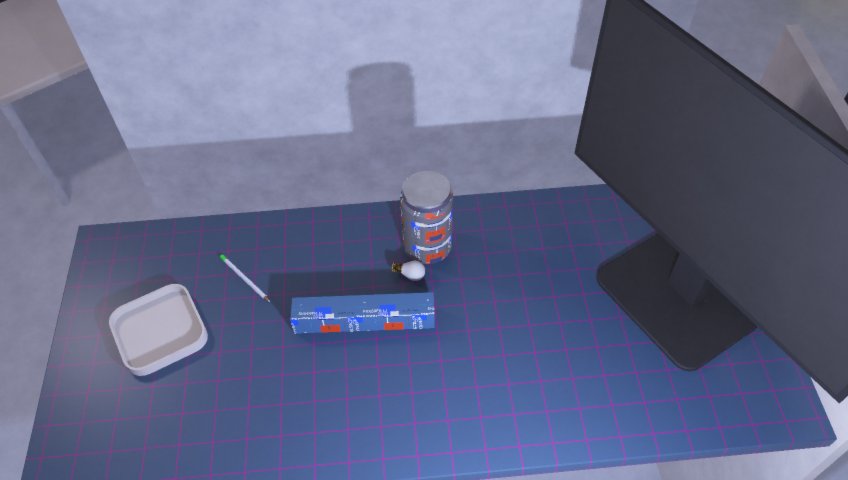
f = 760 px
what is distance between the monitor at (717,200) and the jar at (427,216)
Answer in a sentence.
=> Taking depth into account, the monitor at (717,200) and the jar at (427,216) are 414 millimetres apart.
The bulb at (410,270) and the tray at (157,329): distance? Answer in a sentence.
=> The real-world distance between the bulb at (410,270) and the tray at (157,329) is approximately 410 millimetres.
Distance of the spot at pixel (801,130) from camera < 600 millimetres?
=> Nope.
